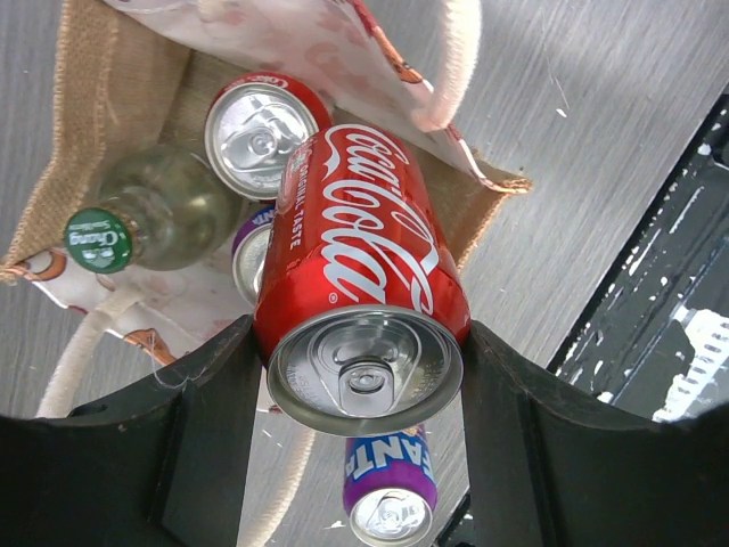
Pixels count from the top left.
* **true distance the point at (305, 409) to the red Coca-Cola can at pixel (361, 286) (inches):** 1.8
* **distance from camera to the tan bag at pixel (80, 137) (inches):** 7.1
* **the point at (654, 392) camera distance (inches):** 15.3
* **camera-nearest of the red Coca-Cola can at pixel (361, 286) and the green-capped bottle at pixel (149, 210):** red Coca-Cola can
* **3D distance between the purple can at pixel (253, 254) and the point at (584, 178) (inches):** 9.9
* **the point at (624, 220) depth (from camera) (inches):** 13.4
